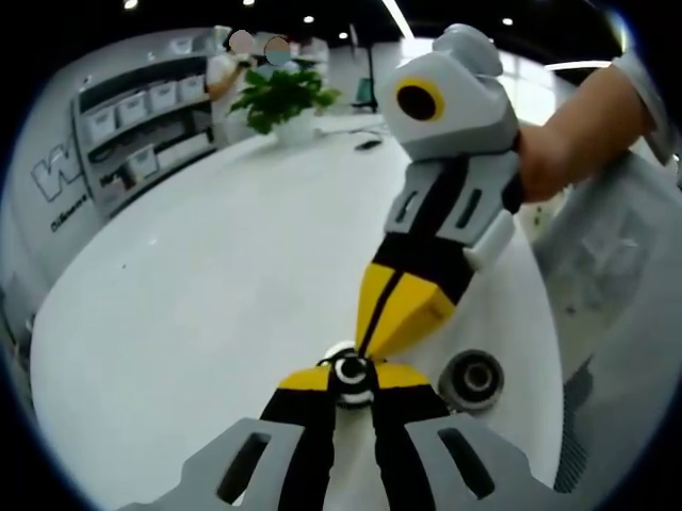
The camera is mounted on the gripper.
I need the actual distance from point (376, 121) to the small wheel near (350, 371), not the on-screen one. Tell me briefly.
Roughly 123.4 centimeters in a straight line.
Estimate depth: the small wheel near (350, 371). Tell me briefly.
Depth: 12.0 centimeters.
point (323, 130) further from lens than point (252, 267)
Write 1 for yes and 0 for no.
1
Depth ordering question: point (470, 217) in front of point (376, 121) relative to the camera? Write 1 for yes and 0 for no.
1
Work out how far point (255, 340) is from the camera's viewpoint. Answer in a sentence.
That's 15.8 centimeters.
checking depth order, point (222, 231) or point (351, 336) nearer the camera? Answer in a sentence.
Point (351, 336) is the nearer one.
